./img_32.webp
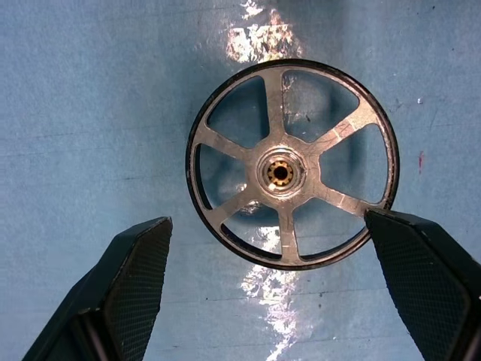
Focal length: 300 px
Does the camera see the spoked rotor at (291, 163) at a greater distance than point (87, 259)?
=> no
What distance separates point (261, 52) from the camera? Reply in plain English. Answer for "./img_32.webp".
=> About 0.128 m from the camera.
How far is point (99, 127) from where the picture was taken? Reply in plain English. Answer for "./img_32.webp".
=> Point (99, 127) sits about 0.143 m away.
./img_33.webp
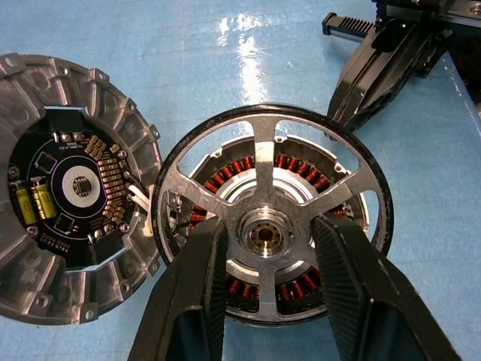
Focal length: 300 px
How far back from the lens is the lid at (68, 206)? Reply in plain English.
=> Looks like 0.107 m.
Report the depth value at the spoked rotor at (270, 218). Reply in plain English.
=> Its depth is about 0.094 m.
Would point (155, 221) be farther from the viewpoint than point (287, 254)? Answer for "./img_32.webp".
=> no
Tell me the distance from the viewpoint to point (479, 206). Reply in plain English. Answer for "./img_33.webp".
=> Approximately 0.161 m.
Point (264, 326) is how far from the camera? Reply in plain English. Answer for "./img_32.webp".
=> Roughly 0.179 m from the viewpoint.
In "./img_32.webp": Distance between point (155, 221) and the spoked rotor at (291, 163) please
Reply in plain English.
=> About 0.055 m, straight-line.
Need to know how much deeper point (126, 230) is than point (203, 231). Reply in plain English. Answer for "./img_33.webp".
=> Around 0.040 m deeper.
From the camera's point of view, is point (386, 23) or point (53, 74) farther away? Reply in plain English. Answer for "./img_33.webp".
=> Point (386, 23) is more distant.
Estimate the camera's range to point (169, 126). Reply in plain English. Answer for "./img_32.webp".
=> Point (169, 126) sits about 0.143 m away.
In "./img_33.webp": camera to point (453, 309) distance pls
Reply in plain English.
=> I'd estimate 0.144 m.
